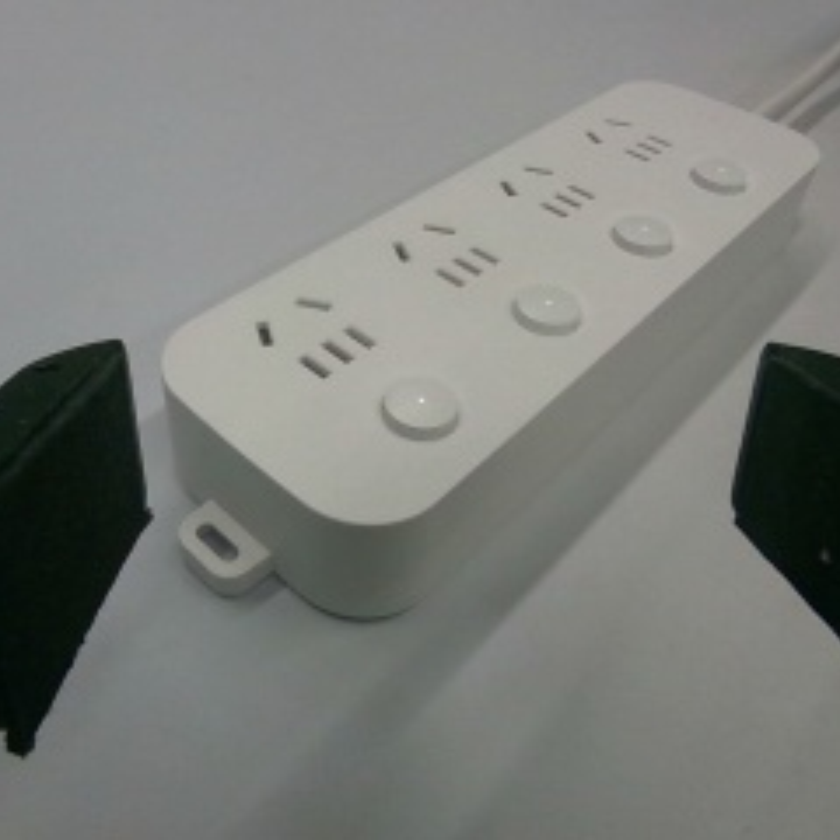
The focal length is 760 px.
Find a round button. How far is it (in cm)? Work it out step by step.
Location: (418, 407)
Endpoints: (383, 409), (456, 409)
Size in pixels = 456 - 383 = 73 px
Physical size: about 1.4 cm
Distance = focal length * physical size / size in pixels = 760 * 1.4 / 73 = 14.6 cm
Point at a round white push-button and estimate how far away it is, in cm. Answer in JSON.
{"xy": [645, 236], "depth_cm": 18.7}
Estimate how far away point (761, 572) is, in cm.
15.9
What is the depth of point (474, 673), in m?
0.14
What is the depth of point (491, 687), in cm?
13.9
